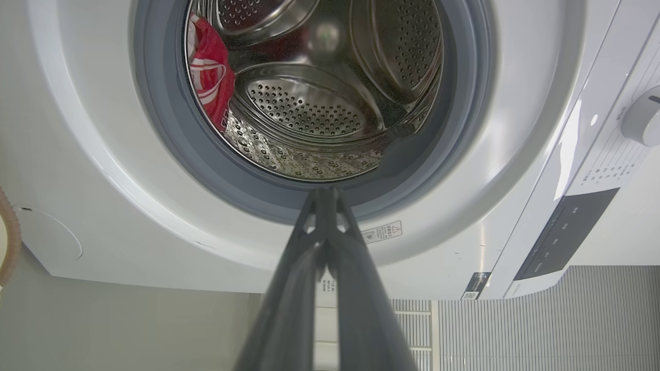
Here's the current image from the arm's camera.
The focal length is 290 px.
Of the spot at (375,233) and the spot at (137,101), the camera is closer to the spot at (137,101).
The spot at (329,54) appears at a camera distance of 0.679 m.
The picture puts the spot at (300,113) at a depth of 0.725 m.
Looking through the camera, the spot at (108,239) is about 0.388 m away.
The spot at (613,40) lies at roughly 0.223 m from the camera.
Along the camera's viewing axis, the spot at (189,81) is 0.345 m out.
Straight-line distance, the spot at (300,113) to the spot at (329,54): 0.160 m.
